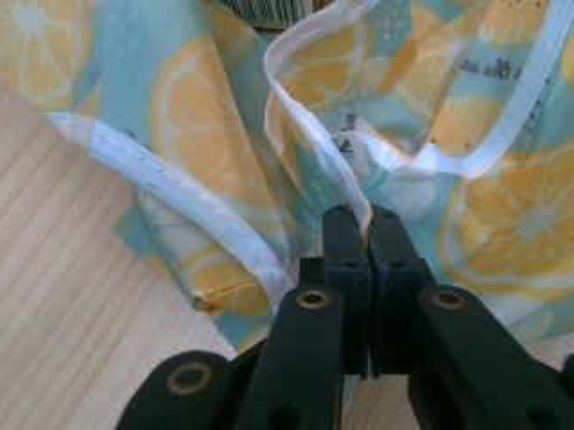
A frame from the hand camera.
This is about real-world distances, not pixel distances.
Operator: What's the spatial distance between point (x=92, y=203) and point (x=348, y=226)? Round it.
Robot: Close to 10cm.
Operator: Estimate depth: point (x=295, y=138). Round it.
Robot: About 12cm.
Operator: Along the viewing direction, how far away is point (x=571, y=282)? Round it.
Robot: I'd say 9cm.
